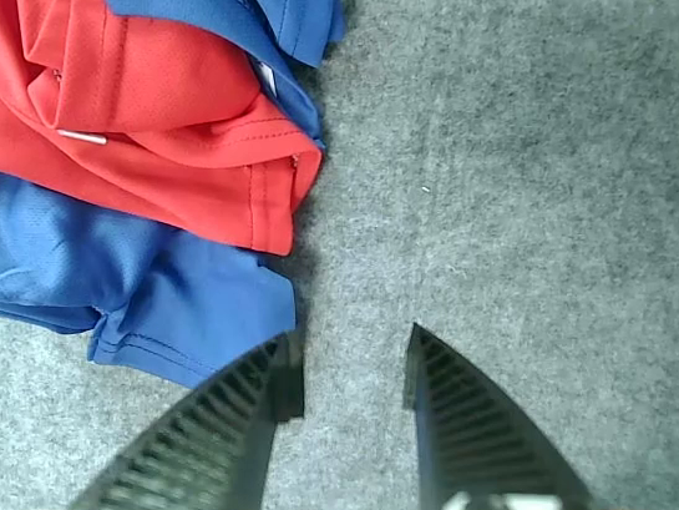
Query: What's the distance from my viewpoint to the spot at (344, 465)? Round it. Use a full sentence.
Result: The spot at (344, 465) appears at a camera distance of 27 cm.
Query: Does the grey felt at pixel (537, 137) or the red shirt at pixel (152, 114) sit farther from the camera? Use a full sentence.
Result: Between the grey felt at pixel (537, 137) and the red shirt at pixel (152, 114), the object deeper in the scene is the grey felt.
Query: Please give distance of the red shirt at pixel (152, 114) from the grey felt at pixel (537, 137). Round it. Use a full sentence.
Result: In the real scene, the red shirt at pixel (152, 114) and the grey felt at pixel (537, 137) are separated by 15 cm, point to point.
